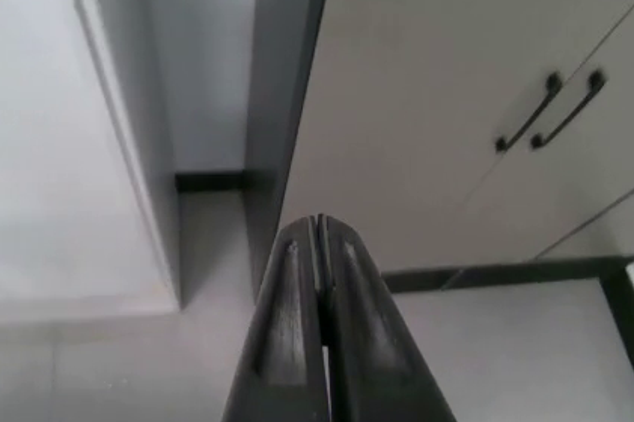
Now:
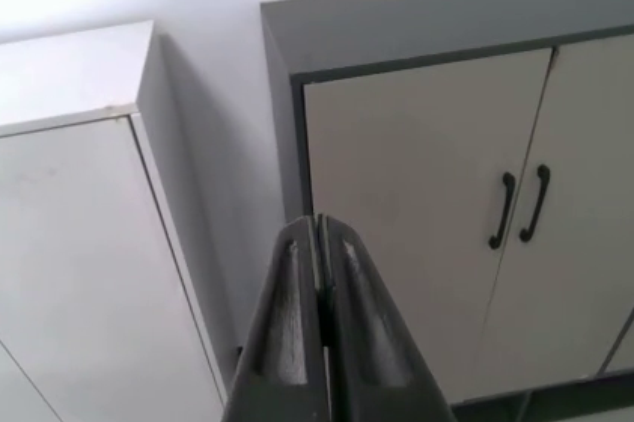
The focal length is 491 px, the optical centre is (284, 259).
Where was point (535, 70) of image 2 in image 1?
out of view
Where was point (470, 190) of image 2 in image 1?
[504, 88]
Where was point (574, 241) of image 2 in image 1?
[578, 153]
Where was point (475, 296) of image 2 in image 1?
[454, 188]
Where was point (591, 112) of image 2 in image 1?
out of view
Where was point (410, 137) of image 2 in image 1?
[466, 13]
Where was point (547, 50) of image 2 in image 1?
out of view
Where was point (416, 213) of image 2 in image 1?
[432, 102]
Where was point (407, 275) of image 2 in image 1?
[394, 162]
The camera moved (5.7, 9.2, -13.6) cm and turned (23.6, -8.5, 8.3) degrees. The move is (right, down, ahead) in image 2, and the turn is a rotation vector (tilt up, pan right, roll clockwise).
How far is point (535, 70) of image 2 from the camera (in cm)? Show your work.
Same point in image 1: out of view, so can't triangulate
Depth by eye ≈ 57.9 cm
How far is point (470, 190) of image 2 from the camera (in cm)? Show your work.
Same point in image 1: (504, 88)
Lens distortion: small
Without the rotation = (504, 88) rotated by (-23.6, 8.5, -8.3) degrees = (566, 257)
Shift in x = 566 - 470 = 96 px
Pixels from centre = 566 - 284 = 282 px
Depth = (focal length × move right - pixels from centre × move ahead) / shift = (491 × 5.7 - 282 × (-13.6)) / 96 = (2798.7 - (-3835.2)) / 96 = 6633.9 / 96 = 69.1 cm
